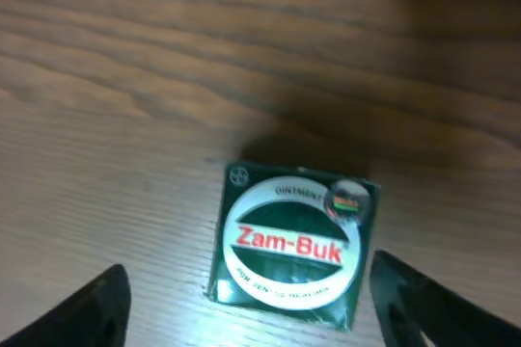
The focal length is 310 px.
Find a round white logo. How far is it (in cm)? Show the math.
Pixel: (310, 295)
Opposite edges: (245, 192), (335, 299)
Span in pixels = sqrt((335 - 245)^2 + (299 - 192)^2) = 140 px
Actual span ≈ 5.6 cm
Depth = focal length * actual span / span in pixels = 310 * 5.6 / 140 = 12.4 cm
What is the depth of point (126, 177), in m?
0.169
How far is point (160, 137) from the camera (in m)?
0.164
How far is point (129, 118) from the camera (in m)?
0.168
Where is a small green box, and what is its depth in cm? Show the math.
Pixel: (296, 216)
Opposite edges: (218, 229), (366, 257)
Span in pixels = sqrt((366 - 218)^2 + (257 - 229)^2) = 151 px
Actual span ≈ 6.0 cm
Depth = focal length * actual span / span in pixels = 310 * 6.0 / 151 = 12.3 cm
